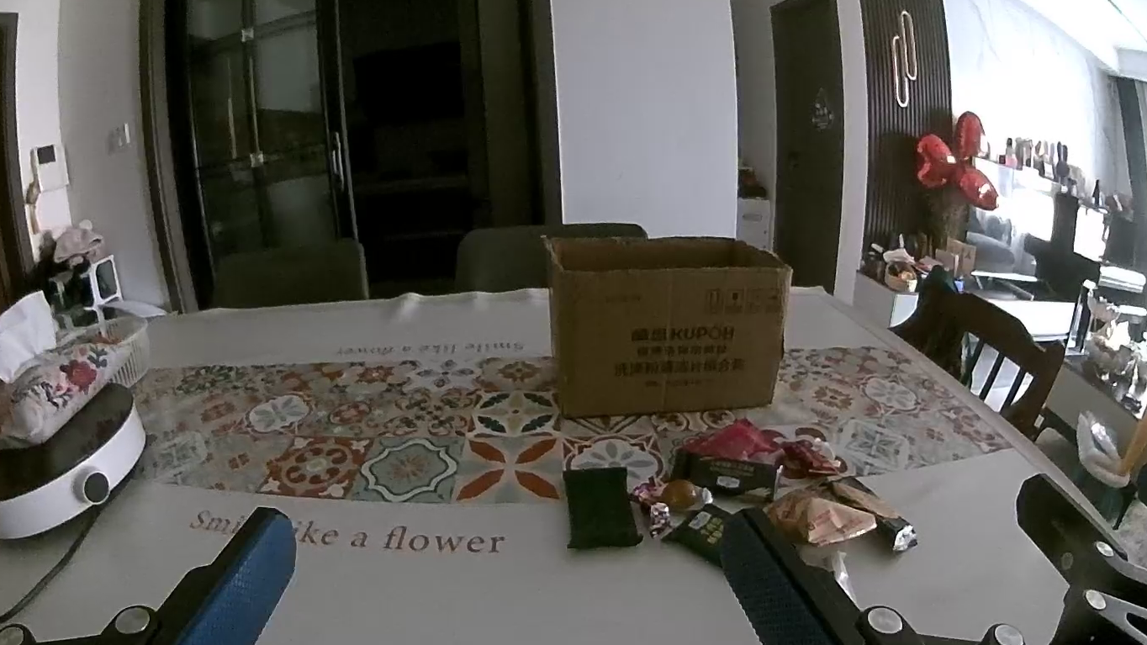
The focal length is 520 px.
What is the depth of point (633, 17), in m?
1.326
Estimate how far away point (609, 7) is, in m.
1.317
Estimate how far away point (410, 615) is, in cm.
29.9
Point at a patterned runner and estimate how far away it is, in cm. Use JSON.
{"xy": [379, 431], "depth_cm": 51.3}
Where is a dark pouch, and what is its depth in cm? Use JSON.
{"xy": [599, 509], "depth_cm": 37.3}
